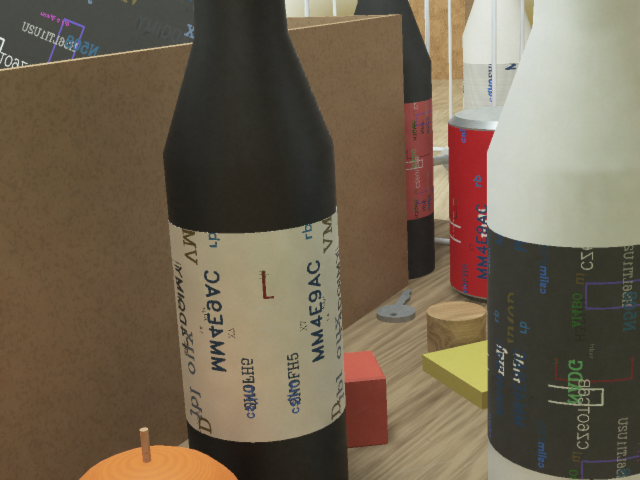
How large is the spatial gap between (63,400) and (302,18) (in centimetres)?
33.3

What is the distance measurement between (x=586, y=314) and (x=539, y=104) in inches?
2.51

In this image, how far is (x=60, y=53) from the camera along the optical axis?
1.695 feet

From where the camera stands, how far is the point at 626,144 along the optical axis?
0.936 feet

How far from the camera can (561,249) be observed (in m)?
0.293

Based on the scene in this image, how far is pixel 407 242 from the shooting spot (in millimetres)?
632

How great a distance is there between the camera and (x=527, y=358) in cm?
30.9

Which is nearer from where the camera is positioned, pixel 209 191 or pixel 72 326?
pixel 209 191

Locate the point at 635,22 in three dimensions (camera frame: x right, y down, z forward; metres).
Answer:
(0.093, -0.064, 0.292)

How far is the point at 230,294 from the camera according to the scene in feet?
1.091

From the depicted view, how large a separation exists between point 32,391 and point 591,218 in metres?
0.202

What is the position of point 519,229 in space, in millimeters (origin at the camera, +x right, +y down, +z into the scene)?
(60, -3, 301)

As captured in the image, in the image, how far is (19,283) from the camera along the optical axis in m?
0.344

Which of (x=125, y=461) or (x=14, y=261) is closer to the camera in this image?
(x=125, y=461)

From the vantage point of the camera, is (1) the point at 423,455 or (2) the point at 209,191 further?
(1) the point at 423,455

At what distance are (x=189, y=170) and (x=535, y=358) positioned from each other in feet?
0.413

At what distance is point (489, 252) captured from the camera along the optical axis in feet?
1.048

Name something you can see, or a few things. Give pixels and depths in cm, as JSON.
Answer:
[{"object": "cylinder", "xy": [455, 325], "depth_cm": 51.0}]
